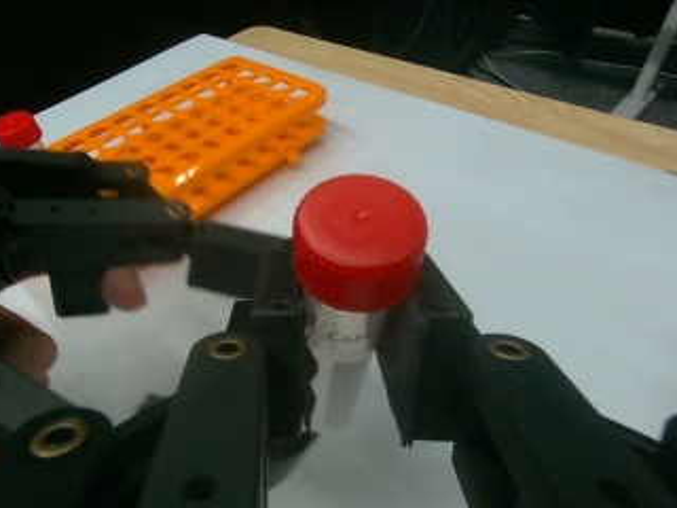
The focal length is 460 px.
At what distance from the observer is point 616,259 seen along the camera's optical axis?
0.986 feet

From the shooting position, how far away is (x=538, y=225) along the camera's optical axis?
0.32m

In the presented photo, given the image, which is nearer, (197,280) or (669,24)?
(197,280)

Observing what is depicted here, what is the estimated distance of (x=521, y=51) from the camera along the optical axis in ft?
6.11

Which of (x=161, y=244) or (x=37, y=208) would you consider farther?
(x=161, y=244)

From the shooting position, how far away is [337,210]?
70mm

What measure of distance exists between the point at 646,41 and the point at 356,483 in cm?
218.1

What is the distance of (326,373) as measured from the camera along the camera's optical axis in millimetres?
95

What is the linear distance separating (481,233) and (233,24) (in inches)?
54.00

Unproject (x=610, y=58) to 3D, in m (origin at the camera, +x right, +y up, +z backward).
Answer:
(0.990, 0.718, -1.774)

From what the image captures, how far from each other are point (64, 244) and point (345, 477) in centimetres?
16.1

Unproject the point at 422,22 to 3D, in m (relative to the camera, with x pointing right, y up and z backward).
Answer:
(0.259, 0.728, -1.468)

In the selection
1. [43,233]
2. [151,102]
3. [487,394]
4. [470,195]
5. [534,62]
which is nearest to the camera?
[487,394]

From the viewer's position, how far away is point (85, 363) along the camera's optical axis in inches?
10.11

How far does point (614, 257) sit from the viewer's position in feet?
0.99

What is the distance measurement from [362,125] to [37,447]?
39.5cm

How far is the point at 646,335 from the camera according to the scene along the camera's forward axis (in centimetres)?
26.3
